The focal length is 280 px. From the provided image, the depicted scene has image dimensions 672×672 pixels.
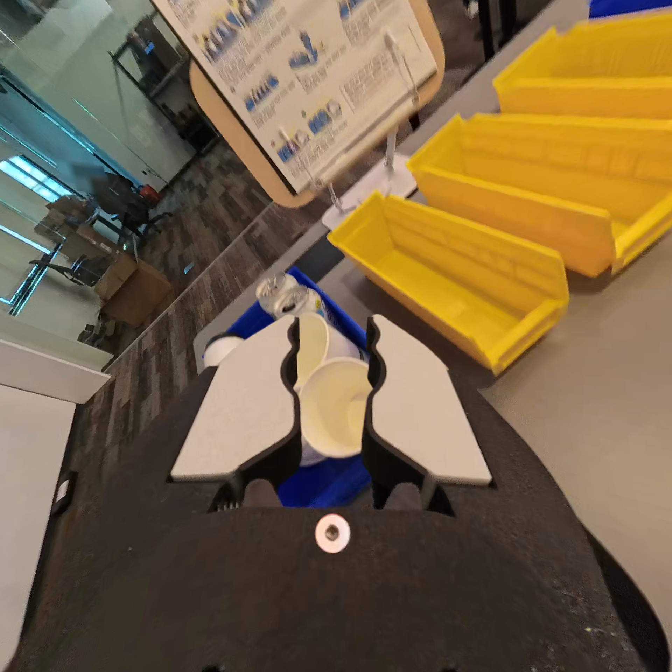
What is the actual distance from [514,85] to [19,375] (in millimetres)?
3648

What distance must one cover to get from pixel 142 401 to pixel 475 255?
2.616 metres

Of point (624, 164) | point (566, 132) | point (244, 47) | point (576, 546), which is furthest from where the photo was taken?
point (244, 47)

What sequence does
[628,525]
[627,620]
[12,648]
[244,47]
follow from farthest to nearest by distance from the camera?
[12,648]
[244,47]
[628,525]
[627,620]

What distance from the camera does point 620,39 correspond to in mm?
350

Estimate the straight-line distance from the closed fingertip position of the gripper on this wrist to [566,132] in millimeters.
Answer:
381

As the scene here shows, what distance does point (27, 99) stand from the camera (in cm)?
434.6

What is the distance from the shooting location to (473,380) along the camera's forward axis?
12.85 inches

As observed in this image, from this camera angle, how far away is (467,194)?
366 millimetres

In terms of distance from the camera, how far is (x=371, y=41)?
0.408 metres

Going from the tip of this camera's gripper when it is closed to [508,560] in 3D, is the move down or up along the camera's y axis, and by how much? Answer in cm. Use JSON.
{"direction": "down", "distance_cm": 4.5}

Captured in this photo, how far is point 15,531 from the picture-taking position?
6.098 feet

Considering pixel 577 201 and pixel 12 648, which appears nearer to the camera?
pixel 577 201

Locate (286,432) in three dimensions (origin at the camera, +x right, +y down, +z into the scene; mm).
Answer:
(-13, 24, 71)

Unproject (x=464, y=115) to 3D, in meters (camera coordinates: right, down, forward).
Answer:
(0.267, -0.459, 0.586)

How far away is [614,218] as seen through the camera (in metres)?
0.328

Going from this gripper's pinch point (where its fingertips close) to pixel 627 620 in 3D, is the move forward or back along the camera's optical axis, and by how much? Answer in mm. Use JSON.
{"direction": "forward", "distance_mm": 43}

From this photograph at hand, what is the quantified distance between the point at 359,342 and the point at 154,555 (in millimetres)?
333

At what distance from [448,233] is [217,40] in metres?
0.411

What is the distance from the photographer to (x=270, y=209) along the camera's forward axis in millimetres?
2713

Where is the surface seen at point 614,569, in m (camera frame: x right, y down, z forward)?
(0.201, 0.168, 0.203)

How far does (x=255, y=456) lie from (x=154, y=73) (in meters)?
7.155

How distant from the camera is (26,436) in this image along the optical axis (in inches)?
89.56

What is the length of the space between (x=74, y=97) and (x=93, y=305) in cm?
353.6

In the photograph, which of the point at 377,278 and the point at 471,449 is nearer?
the point at 471,449

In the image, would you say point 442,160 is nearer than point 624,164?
No

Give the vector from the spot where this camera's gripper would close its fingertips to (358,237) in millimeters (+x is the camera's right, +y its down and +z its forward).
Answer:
(37, -152, 315)
